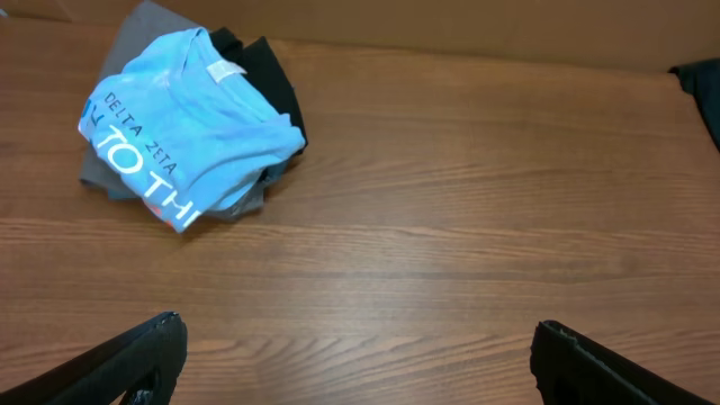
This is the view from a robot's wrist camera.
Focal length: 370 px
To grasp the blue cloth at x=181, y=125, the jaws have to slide left.
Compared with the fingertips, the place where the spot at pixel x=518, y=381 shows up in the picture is lower.
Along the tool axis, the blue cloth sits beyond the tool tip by 14.5 inches.
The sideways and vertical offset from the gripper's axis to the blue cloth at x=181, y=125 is 8.7 inches to the left and 1.5 inches down.
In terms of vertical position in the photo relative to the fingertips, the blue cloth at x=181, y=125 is further up.
